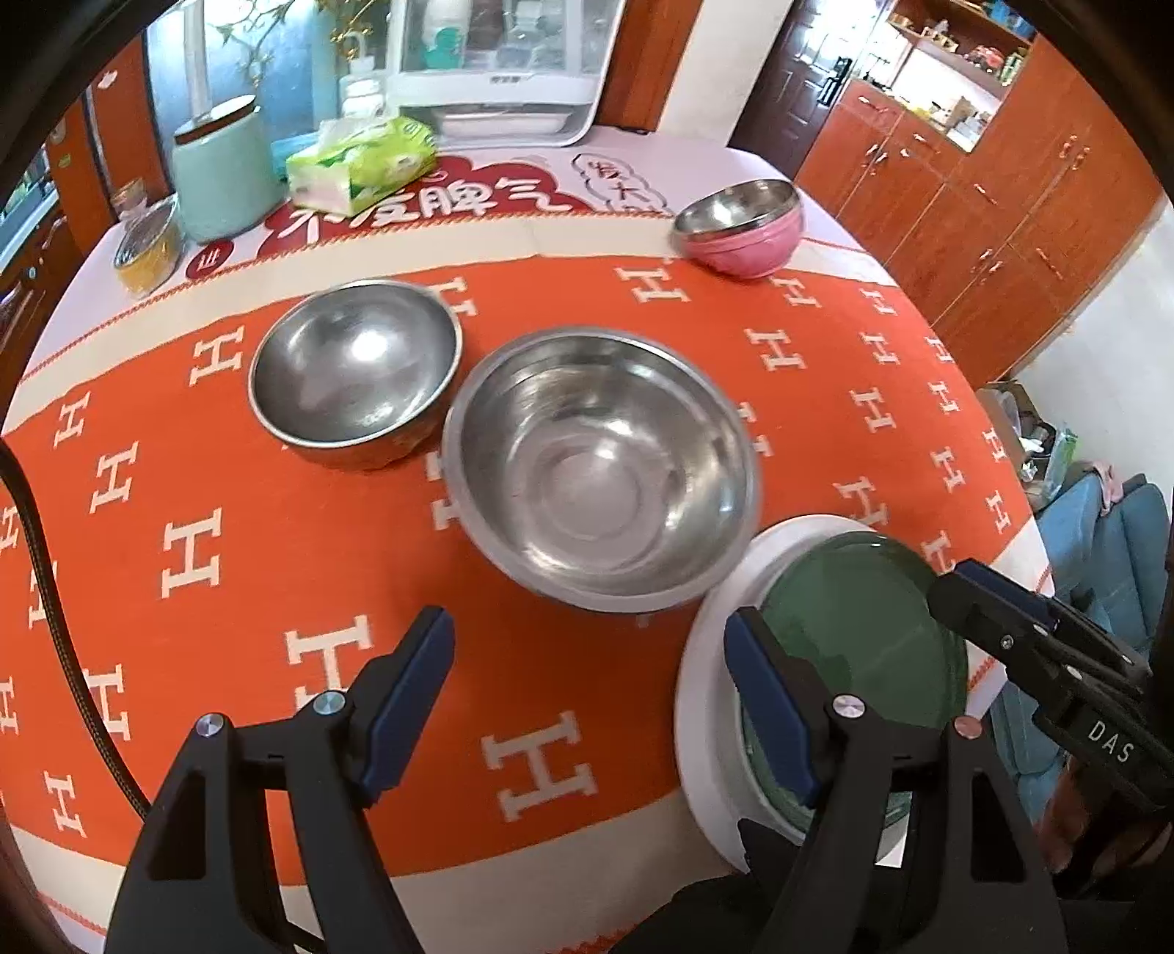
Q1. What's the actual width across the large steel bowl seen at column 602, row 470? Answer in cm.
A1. around 15.0 cm

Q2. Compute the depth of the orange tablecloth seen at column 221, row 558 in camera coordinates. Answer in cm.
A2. around 18.5 cm

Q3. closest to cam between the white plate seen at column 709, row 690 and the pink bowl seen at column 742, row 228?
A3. the white plate

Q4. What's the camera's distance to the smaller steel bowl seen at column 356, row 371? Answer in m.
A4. around 0.218 m

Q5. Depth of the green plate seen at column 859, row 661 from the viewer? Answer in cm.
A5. around 20.2 cm

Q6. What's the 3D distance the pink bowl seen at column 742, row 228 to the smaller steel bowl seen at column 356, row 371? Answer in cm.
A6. around 29.7 cm

